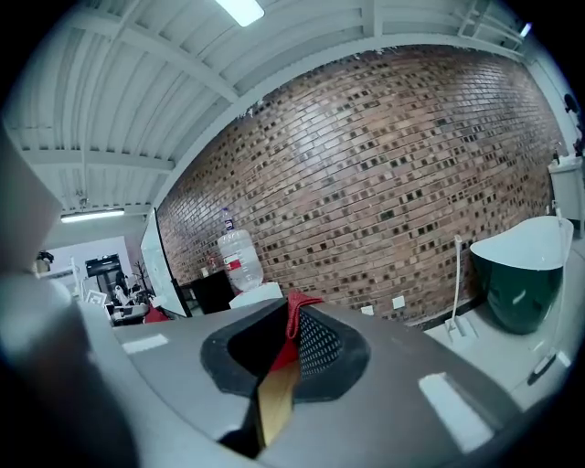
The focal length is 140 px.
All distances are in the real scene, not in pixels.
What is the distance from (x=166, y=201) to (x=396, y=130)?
9.850 feet

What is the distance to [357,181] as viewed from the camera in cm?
85.1

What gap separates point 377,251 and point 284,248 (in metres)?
0.70

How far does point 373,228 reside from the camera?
0.85m

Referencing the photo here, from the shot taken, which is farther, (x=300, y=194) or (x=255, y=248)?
(x=255, y=248)

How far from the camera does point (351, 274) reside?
945mm

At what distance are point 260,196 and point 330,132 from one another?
0.75m

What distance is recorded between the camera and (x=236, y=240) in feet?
3.03

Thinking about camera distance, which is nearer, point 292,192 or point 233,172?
point 292,192

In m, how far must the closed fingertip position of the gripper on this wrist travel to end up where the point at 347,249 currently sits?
0.92

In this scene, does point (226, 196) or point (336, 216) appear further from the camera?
point (226, 196)

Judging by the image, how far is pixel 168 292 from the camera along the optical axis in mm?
889

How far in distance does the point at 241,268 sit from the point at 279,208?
52.8 cm

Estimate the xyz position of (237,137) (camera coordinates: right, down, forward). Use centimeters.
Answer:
(-53.2, -92.0, 114.9)

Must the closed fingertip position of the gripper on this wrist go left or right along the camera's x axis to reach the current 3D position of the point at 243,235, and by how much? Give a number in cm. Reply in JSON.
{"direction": "left", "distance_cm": 33.8}

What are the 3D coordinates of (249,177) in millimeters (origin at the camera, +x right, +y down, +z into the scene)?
(-377, -477, 1150)

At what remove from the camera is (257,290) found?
36.83 inches

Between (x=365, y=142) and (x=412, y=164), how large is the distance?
0.36 meters

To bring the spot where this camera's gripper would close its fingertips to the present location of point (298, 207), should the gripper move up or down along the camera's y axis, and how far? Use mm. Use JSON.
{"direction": "up", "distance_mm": 231}

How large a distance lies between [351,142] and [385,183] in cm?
36.8

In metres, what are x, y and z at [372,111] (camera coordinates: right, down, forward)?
(0.584, -0.866, 0.727)

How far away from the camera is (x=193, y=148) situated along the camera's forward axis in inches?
55.67

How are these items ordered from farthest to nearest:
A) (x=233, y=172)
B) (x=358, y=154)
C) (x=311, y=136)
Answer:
1. (x=233, y=172)
2. (x=311, y=136)
3. (x=358, y=154)

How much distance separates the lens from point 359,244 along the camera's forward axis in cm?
90.1

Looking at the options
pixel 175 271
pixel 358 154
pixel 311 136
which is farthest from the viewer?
pixel 175 271

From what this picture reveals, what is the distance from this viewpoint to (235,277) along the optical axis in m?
0.92

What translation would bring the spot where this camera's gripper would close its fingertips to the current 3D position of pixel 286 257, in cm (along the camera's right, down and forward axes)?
(-3.5, 15.6, 100.8)
